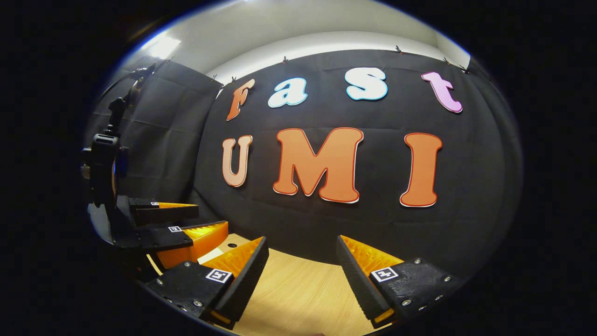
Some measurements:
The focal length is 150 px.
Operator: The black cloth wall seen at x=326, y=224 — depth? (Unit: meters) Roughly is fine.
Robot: 0.56 m
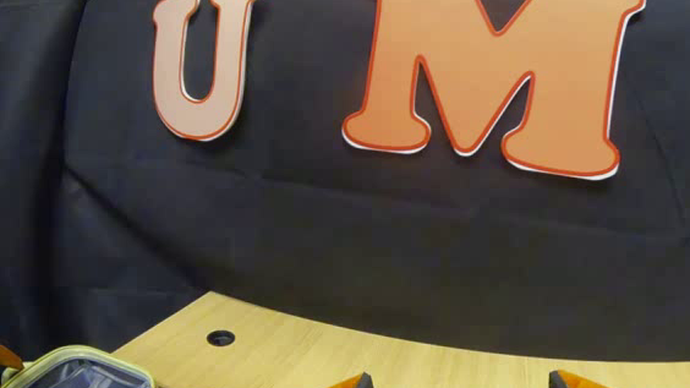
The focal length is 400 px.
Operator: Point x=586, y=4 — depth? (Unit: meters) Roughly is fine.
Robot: 0.36 m
